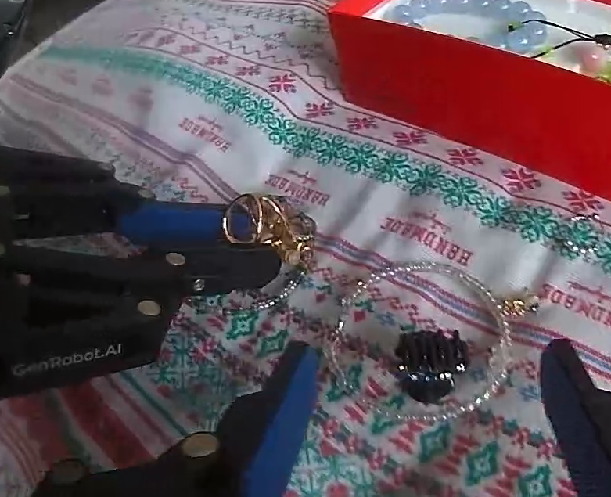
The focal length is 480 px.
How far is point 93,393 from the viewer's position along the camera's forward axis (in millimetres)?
172

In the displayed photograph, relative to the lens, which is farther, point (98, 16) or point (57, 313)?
point (98, 16)

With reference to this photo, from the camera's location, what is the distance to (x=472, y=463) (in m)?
0.128

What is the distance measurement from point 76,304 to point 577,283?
0.535 ft

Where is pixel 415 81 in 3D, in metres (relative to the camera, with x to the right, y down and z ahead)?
(0.047, -0.074, 0.202)

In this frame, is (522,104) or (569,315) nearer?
(569,315)

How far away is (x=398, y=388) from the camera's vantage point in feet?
0.496

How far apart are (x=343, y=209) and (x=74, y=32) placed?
419mm

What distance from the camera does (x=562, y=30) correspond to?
184 mm

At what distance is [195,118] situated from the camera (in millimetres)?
260

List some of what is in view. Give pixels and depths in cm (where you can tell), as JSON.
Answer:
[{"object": "ornament", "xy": [265, 229], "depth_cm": 20.6}, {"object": "box", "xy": [539, 124], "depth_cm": 16.8}, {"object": "silver bracelet", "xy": [504, 353]}]

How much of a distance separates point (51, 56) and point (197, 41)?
0.238 metres

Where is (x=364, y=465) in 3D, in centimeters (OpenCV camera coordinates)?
(1.5, 6.7, 13.9)

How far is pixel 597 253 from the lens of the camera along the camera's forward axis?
153mm

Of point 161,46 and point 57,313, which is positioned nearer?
point 57,313

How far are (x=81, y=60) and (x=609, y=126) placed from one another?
405mm

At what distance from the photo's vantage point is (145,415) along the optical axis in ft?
0.536

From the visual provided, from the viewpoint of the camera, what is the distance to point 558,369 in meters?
0.093
